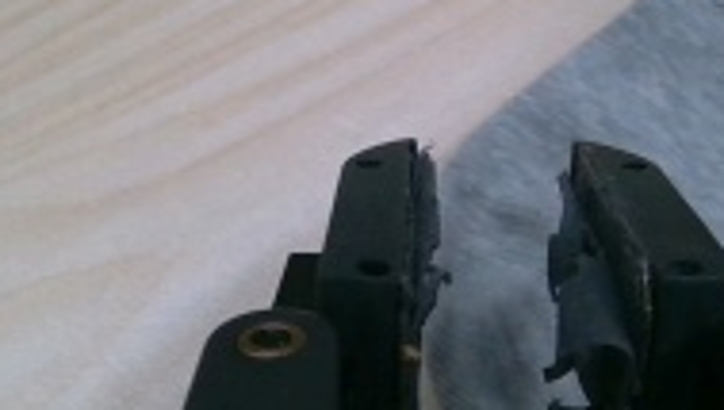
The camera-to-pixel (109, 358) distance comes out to 136 mm.
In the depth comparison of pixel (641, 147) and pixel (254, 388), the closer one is pixel (254, 388).
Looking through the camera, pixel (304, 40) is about 164 mm away.
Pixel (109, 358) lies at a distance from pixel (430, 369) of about 52 mm.
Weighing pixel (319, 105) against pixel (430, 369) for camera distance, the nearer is pixel (430, 369).
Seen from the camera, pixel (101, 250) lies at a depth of 145 mm.
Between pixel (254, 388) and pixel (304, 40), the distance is 112 mm.
